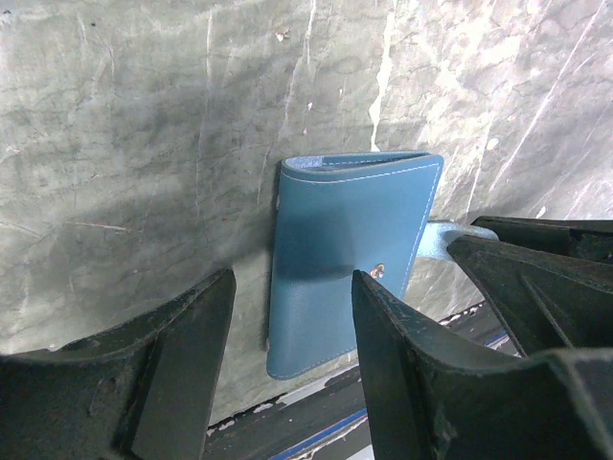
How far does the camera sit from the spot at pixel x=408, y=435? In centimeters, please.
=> Close to 7.6 centimeters.
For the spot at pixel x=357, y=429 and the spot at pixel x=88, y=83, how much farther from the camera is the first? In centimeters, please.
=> Just about 18.1 centimeters.
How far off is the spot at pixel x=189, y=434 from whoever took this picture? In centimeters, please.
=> It's about 10.0 centimeters away.
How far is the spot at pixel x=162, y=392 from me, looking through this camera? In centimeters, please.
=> The spot at pixel x=162, y=392 sits about 8.2 centimeters away.
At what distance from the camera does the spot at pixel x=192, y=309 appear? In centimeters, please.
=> 10.4 centimeters or so.
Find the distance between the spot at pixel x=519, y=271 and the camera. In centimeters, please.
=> The spot at pixel x=519, y=271 sits about 17.2 centimeters away.
